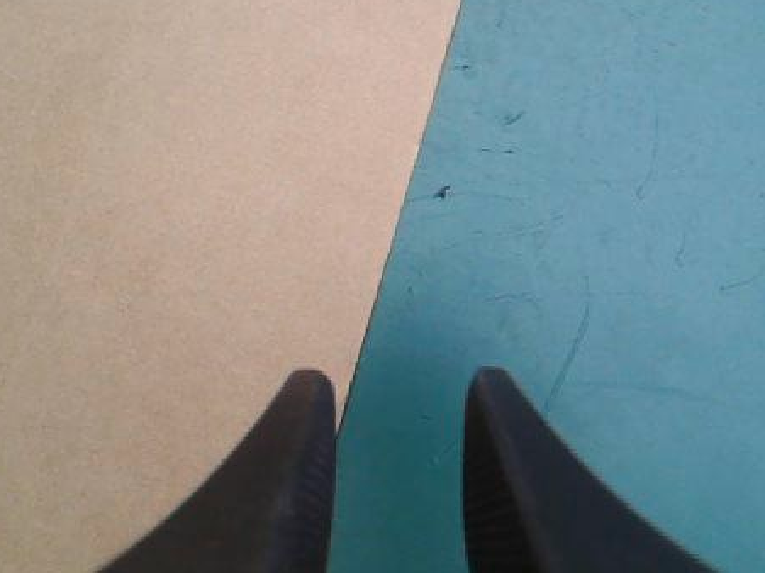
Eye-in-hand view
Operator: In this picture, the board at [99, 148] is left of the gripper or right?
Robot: left
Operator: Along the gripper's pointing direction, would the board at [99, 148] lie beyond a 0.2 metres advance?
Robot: no
